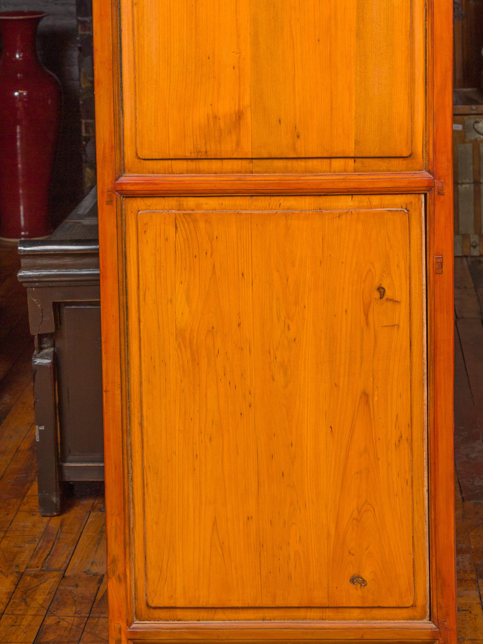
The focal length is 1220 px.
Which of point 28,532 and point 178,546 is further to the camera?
point 28,532

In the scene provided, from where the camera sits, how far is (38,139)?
19.9 ft

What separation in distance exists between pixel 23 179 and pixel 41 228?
278mm

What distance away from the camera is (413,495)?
2031mm

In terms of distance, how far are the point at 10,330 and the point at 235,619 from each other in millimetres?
2816

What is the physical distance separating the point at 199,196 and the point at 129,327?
250 mm

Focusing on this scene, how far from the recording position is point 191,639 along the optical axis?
2.09m

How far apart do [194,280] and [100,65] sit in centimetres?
38

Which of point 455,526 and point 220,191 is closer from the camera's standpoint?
point 220,191

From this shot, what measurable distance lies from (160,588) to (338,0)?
1016 millimetres

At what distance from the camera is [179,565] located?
2.08 meters

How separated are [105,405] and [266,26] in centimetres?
68

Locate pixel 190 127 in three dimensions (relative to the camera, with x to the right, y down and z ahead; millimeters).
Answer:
(-81, -309, 1923)

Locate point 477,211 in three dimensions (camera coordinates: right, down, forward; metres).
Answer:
(1.09, -0.51, 5.59)

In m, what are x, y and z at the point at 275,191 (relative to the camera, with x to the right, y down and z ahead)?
(0.05, -0.21, 1.94)

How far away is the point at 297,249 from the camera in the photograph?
77.3 inches

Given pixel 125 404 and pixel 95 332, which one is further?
pixel 95 332

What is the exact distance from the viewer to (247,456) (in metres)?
2.05

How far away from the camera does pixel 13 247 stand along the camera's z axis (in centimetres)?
604

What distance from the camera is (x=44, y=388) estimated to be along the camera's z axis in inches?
125

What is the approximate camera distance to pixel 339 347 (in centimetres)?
199
